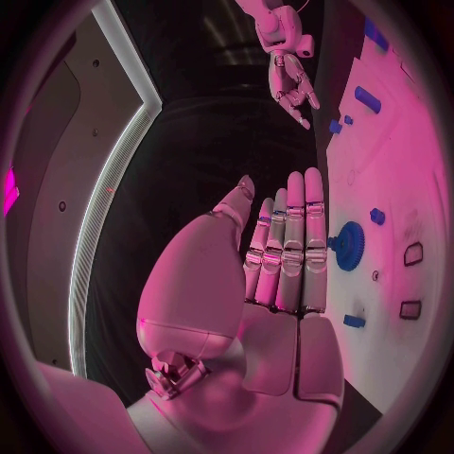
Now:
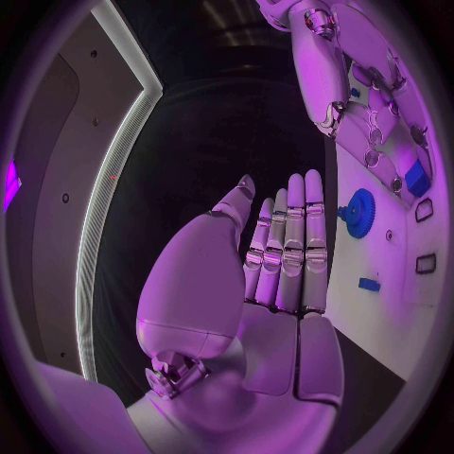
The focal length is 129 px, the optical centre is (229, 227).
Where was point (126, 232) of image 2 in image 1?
[121, 245]
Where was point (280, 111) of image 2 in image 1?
[275, 131]
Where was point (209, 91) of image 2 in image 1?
[207, 109]
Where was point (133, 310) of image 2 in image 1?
[127, 324]
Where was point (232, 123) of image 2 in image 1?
[228, 143]
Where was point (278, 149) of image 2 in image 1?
[273, 170]
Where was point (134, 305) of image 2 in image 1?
[128, 319]
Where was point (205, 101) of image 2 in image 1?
[203, 119]
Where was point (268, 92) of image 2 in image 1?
[264, 111]
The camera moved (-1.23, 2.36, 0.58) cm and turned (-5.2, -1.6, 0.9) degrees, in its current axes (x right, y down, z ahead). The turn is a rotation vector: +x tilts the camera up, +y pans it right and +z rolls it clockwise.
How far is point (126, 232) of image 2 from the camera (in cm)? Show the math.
Same point in image 1: (121, 245)
Lens distortion: too large to triangulate
Estimated depth: about 80.9 cm
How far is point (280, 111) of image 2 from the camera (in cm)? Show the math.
Same point in image 1: (275, 131)
Lens distortion: too large to triangulate
Estimated depth: about 62.5 cm
